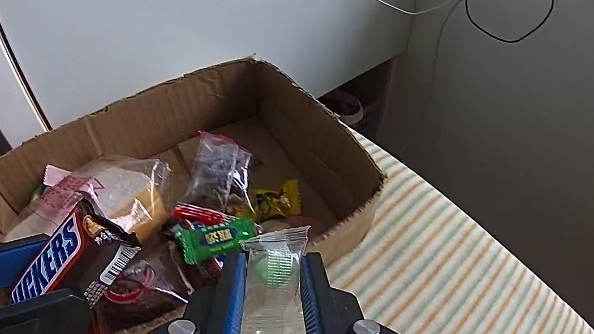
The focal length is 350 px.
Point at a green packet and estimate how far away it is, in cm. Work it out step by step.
Position in the image: (202, 244)
Endpoints: (181, 247), (257, 233)
Size in pixels = √((257 - 181)² + (247 - 233)²) = 77 px
Real size ≈ 4.6 cm
Depth = focal length × real size / size in pixels = 350 × 4.6 / 77 = 20.9 cm
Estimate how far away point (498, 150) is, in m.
0.537
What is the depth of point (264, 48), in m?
0.406
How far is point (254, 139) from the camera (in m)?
0.292
